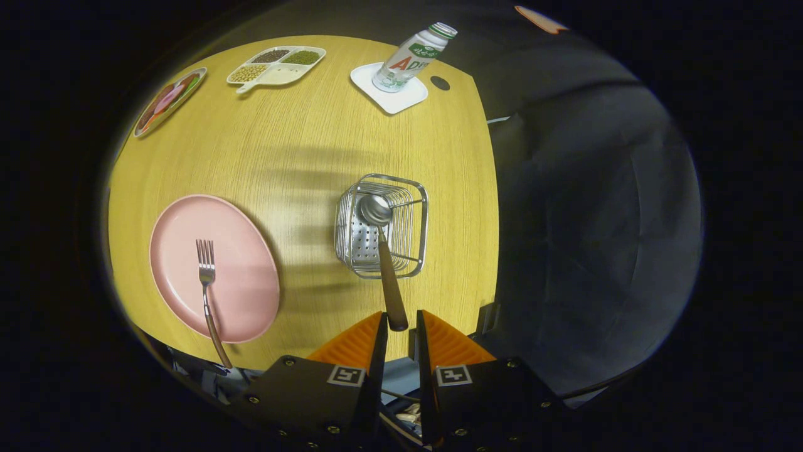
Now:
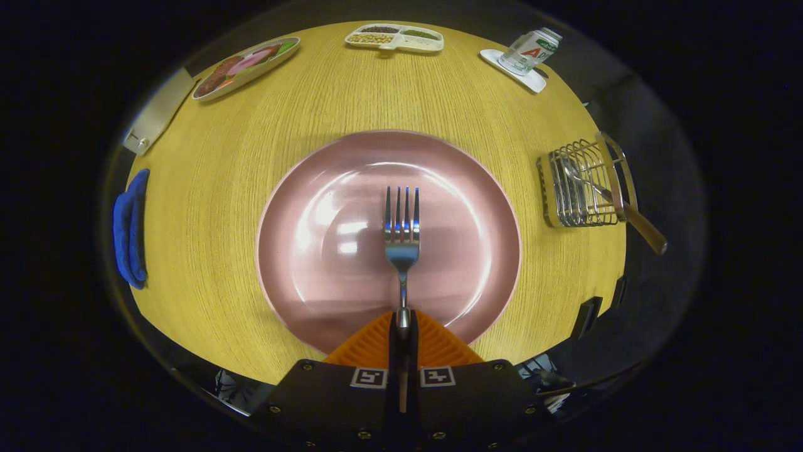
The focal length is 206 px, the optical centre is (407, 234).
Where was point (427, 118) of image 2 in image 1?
[239, 169]
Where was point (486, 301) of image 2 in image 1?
[260, 316]
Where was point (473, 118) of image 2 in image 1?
[279, 161]
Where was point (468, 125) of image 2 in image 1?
[270, 170]
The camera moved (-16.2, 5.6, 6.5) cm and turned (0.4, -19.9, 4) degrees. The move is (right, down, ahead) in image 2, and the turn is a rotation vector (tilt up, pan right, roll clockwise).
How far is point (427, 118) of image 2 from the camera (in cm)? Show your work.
In image 1: (239, 169)
Lens distortion: too large to triangulate
Depth by eye ≈ 17.8 cm
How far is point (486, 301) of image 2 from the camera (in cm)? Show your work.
In image 1: (260, 316)
Lens distortion: too large to triangulate
Depth by eye ≈ 16.0 cm
